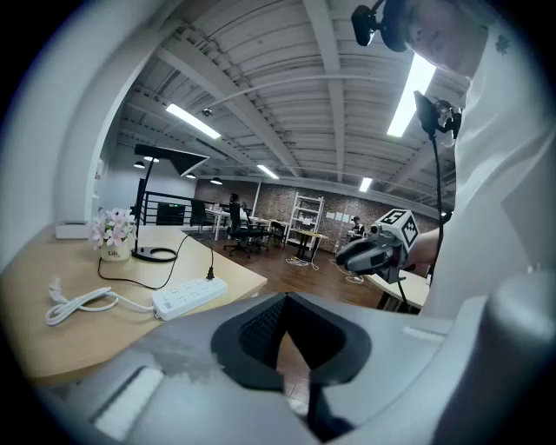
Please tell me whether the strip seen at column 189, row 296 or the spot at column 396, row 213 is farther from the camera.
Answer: The strip seen at column 189, row 296
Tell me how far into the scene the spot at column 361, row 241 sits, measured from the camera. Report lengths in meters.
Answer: 0.28 m
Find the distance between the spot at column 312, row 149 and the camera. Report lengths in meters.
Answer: 3.06 m
